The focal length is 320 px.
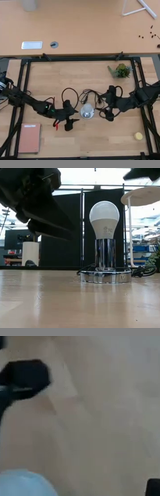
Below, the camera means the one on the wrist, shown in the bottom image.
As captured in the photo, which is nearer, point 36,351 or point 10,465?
point 10,465

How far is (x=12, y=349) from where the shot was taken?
0.530 meters

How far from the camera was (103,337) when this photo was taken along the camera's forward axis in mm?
586

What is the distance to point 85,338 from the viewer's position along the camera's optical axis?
578 millimetres

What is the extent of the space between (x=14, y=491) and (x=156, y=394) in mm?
346

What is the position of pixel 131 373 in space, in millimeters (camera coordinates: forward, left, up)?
(527, -78, 65)

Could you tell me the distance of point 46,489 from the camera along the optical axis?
20.7 centimetres

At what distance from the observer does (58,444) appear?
410mm

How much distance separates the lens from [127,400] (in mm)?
483

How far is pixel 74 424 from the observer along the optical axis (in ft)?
1.435

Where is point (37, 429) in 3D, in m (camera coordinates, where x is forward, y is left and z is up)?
(0.421, 0.057, -0.018)

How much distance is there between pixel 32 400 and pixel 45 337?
0.517ft

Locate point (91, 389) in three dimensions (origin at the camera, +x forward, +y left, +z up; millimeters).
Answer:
(490, -15, 39)

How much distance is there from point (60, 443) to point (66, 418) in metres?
0.046

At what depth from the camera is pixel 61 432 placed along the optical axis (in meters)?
0.425

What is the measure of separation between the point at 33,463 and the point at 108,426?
0.117m

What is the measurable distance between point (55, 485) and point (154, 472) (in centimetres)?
12.2

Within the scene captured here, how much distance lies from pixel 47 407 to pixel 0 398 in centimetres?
18.4

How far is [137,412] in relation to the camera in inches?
18.46
